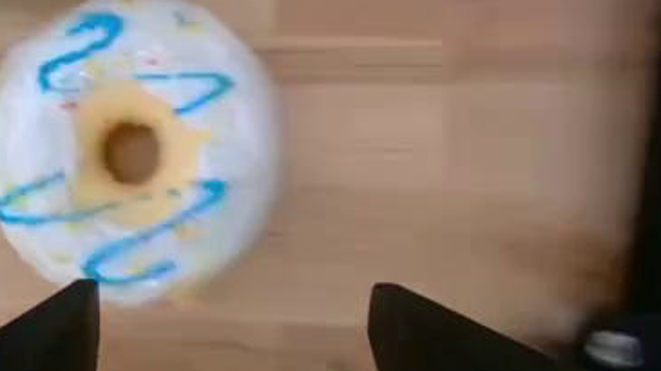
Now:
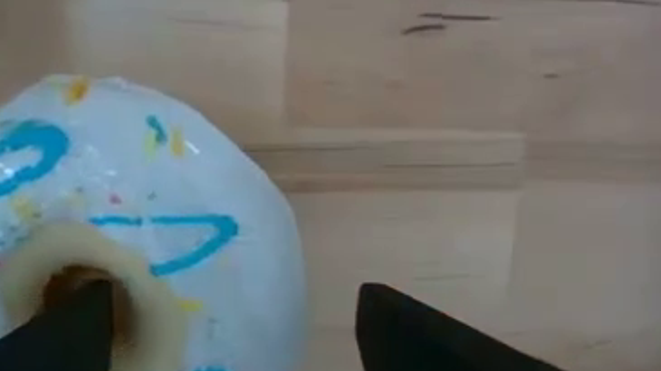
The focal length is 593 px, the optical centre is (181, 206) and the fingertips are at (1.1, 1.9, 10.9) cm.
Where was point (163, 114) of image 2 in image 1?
[185, 10]
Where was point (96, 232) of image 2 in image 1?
[139, 85]
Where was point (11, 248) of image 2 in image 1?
[84, 94]
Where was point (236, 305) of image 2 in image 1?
[231, 135]
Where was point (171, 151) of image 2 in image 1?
[189, 31]
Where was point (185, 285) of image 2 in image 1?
[196, 120]
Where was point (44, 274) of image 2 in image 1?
[104, 116]
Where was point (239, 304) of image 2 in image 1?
[231, 139]
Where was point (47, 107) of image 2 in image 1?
[111, 3]
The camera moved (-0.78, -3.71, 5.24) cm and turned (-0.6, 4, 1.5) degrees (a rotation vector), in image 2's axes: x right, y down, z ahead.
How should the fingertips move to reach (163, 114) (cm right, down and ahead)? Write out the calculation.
Same point in image 1: (185, 10)
Lens distortion: small
With the camera's turn undone = (185, 10) rotated by (0.6, -4, -1.5) degrees = (138, 3)
Disparity in y = 3 - 114 = -111 px
Pixels from centre = 3 - 206 = -203 px
Depth = (focal length * move down - pixels from centre * move ahead) / disparity = (593 * (-3.71) - (-203) * 5.24) / (-111) = (-2200.03 - (-1063.72)) / (-111) = -1136.31 / (-111) = 10.2 cm
Right of the camera = (x - centre x) * depth / focal length = (163 - 181) * 10.2 / 593 = -0.3 cm
Down from the camera = (y - centre y) * depth / focal length = (114 - 206) * 10.2 / 593 = -1.6 cm
From the fingertips = (right, down, depth) - fingertips = (-0.3, -1.6, 10.2) - (1.1, 1.9, 10.9) = (-1.4, -3.5, -0.7) cm
Between the fingers? no
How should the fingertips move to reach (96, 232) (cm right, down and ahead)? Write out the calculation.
Same point in image 1: (139, 85)
Lens distortion: small
With the camera's turn undone = (139, 85) rotated by (0.6, -4, -1.5) degrees = (94, 79)
Disparity in y = 79 - 232 = -153 px
Pixels from centre = 79 - 206 = -127 px
Depth = (focal length * move down - pixels from centre * move ahead) / disparity = (593 * (-3.71) - (-127) * 5.24) / (-153) = (-2200.03 - (-665.48)) / (-153) = -1534.55 / (-153) = 10.0 cm
Right of the camera = (x - centre x) * depth / focal length = (96 - 181) * 10.0 / 593 = -1.4 cm
Down from the camera = (y - centre y) * depth / focal length = (232 - 206) * 10.0 / 593 = 0.4 cm
From the fingertips = (right, down, depth) - fingertips = (-1.4, 0.4, 10.0) - (1.1, 1.9, 10.9) = (-2.5, -1.5, -0.9) cm
Between the fingers? maybe
